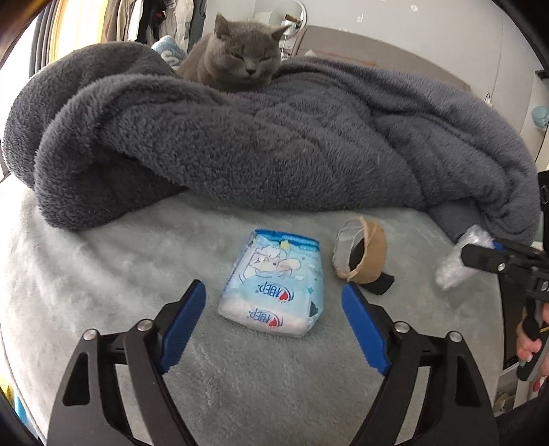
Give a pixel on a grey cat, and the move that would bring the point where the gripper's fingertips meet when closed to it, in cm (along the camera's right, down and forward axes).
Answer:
(237, 55), offset (-4.5, -25.2, 6.7)

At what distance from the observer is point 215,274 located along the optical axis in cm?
13.7

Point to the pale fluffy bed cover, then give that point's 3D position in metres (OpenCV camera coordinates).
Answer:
(103, 274), at (-0.118, 0.033, 0.109)

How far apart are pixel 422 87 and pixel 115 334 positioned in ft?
1.339

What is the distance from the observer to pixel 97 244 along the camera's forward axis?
0.127 m

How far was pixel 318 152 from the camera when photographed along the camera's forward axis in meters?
0.187

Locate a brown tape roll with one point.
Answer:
(360, 254)

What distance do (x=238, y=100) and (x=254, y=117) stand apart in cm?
5.4

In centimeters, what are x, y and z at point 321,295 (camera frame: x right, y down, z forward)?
(2.9, 4.1, 12.2)

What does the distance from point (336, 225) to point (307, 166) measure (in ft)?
0.214

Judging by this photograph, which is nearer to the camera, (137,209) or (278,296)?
(278,296)

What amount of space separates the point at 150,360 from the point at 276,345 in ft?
0.248

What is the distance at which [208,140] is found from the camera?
0.437 ft

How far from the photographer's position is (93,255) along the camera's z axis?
11.7 centimetres

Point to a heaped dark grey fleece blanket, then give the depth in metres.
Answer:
[275,137], 0.173 metres

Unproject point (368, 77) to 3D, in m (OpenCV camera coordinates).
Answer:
(0.160, -0.253, 0.260)

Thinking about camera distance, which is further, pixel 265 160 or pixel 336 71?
pixel 336 71

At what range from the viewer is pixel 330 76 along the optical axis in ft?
0.937

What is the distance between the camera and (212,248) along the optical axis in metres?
0.154

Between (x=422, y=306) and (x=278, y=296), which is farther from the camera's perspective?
(x=422, y=306)

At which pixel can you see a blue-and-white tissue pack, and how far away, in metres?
(273, 290), 0.118 metres

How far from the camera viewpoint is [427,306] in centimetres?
13.9
